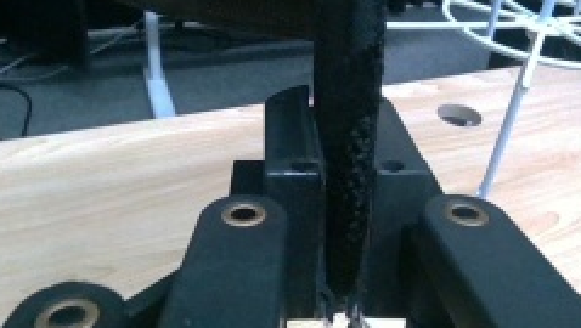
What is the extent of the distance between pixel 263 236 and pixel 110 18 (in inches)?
84.61

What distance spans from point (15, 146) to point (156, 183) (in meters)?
0.15

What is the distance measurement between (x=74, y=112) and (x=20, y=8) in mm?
433

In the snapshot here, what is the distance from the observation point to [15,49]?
1.94 m

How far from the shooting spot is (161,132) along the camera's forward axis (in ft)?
1.73

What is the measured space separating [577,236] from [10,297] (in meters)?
0.43

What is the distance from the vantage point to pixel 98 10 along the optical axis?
6.490ft

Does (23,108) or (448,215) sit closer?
(448,215)

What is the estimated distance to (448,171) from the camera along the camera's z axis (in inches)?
20.03

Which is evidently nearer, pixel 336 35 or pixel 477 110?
pixel 336 35

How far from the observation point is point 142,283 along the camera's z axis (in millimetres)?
375

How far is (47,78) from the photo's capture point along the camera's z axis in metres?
1.80

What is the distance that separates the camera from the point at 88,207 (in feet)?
1.42

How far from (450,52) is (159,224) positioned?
6.518ft

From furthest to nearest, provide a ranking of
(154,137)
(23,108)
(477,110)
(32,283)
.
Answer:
(23,108) > (477,110) > (154,137) > (32,283)

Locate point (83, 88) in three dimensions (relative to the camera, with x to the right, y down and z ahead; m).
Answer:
(-0.705, -0.257, 1.760)

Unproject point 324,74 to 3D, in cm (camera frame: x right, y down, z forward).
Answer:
(0.5, -1.3, 7.6)

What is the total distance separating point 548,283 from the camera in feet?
0.21

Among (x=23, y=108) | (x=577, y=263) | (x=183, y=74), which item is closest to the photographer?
(x=577, y=263)

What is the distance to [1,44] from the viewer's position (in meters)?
1.94

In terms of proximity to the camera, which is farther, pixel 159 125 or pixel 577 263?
pixel 159 125

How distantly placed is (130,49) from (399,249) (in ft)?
6.88

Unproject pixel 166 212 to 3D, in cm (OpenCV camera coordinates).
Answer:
(-10.2, 3.9, 43.5)
